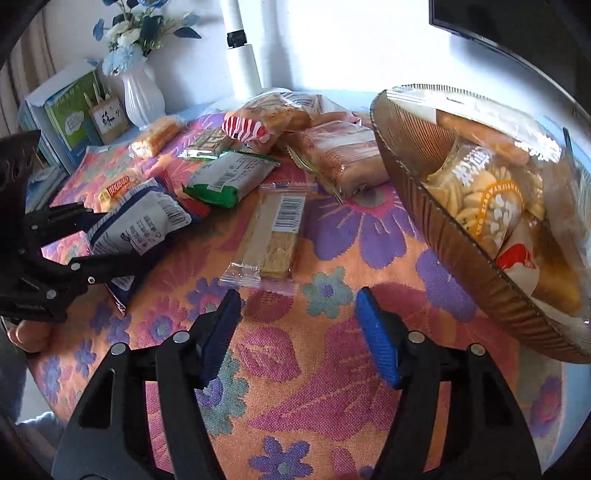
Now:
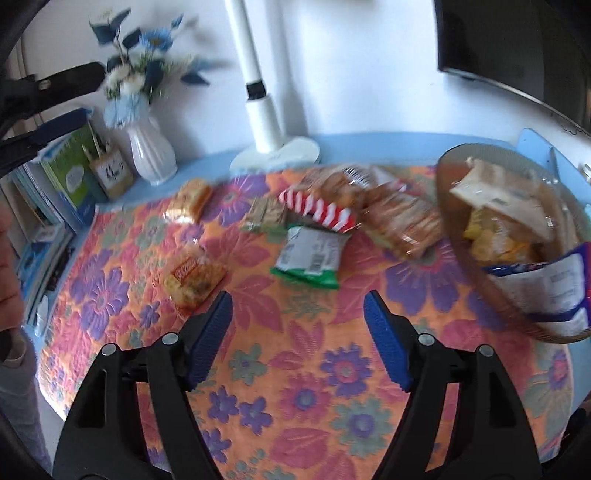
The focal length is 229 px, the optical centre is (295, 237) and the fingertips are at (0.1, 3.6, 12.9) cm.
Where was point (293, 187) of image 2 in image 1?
[234, 113]
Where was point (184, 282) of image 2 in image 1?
[114, 197]
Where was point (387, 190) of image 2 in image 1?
[333, 119]
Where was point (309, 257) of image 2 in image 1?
[220, 175]
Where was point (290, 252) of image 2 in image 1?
[203, 171]
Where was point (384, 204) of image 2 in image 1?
[319, 127]
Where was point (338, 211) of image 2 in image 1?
[261, 130]
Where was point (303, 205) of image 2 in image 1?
[233, 127]
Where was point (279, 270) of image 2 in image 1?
[188, 187]
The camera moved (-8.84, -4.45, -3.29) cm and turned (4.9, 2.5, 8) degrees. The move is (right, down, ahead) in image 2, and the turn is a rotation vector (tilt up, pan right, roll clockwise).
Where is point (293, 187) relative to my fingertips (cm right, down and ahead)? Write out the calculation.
Same point in image 1: (234, 113)
Lens distortion: too large to triangulate
Estimated depth ≈ 24.8 cm
Right of the camera = (x - centre x) * depth / focal length = (293 - 295) * 24.8 / 229 = -0.2 cm
Down from the camera = (y - centre y) * depth / focal length = (187 - 237) * 24.8 / 229 = -5.4 cm
Offset = (right, down, depth) - fingertips = (-0.2, -5.4, 24.8) - (0.1, 3.6, 12.9) = (-0.3, -9.0, 11.9) cm
Would the fingertips close on that exact spot? no
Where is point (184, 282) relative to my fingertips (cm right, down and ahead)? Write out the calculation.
Same point in image 1: (114, 197)
Lens distortion: too large to triangulate
Estimated depth ≈ 20.6 cm
Right of the camera ≈ -11.1 cm
Down from the camera ≈ 4.5 cm
Offset = (right, down, depth) - fingertips = (-11.1, 4.5, 20.6) - (0.1, 3.6, 12.9) = (-11.2, 0.9, 7.7) cm
Would the fingertips close on that exact spot? no
